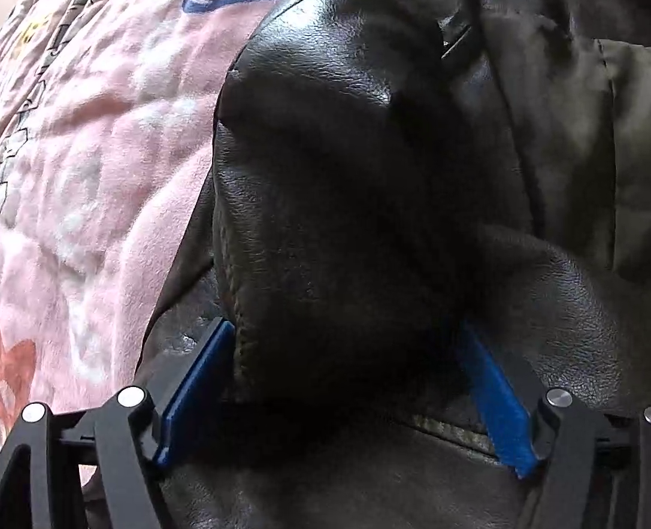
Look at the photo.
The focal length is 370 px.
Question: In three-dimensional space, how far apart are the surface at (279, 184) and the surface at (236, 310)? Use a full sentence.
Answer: The straight-line distance between the surface at (279, 184) and the surface at (236, 310) is 37 mm.

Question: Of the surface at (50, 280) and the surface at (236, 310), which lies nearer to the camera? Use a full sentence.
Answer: Between the surface at (50, 280) and the surface at (236, 310), the one more in the foreground is the surface at (236, 310).

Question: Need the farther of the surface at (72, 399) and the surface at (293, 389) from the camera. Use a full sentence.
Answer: Between the surface at (72, 399) and the surface at (293, 389), the more distant from the lens is the surface at (72, 399).

